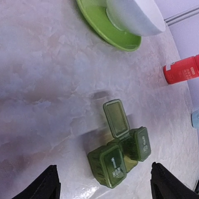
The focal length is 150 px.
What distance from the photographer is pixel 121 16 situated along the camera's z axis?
0.182 metres

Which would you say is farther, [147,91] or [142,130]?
[147,91]

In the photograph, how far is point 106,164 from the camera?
0.126m

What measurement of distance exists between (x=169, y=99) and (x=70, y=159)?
291 millimetres

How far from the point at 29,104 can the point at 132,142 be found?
0.401 feet

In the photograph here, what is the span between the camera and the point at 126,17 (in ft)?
0.583

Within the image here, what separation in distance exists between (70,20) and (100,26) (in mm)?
48

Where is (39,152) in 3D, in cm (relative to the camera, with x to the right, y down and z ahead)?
(-5.1, 4.5, 11.2)

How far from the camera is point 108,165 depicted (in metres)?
0.127

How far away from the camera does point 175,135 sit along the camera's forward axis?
0.319m

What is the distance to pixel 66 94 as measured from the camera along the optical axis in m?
0.143

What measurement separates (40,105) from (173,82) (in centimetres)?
32.5

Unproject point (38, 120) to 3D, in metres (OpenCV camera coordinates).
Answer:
(-0.053, 0.018, 0.118)

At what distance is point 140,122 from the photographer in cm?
22.1

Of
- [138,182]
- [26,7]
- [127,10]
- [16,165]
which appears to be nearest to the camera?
[16,165]

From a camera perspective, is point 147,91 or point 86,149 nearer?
point 86,149

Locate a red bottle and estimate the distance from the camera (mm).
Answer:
[185,69], 298 mm

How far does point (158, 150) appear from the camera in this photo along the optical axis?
24.7cm
